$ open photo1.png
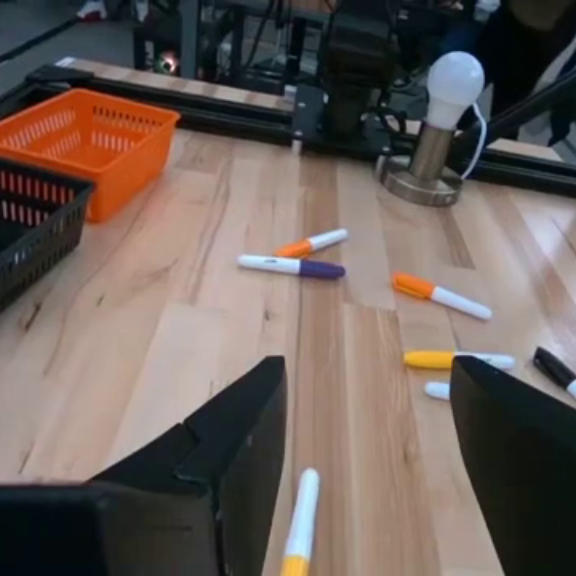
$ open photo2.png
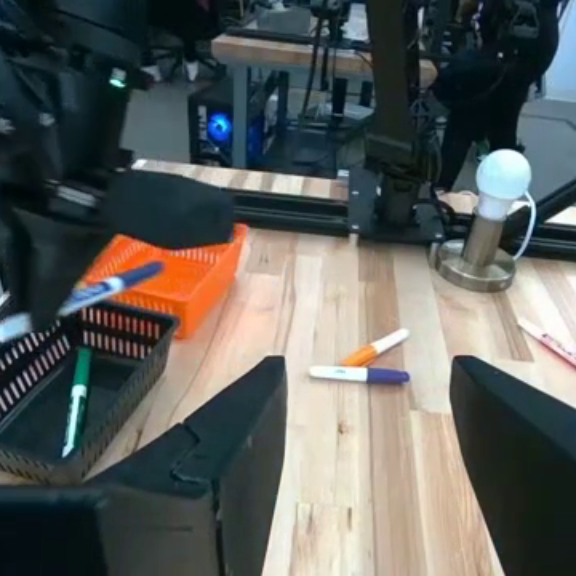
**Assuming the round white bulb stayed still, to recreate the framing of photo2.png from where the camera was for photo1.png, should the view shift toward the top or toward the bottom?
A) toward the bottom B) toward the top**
B

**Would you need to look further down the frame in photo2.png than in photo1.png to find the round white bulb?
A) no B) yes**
B

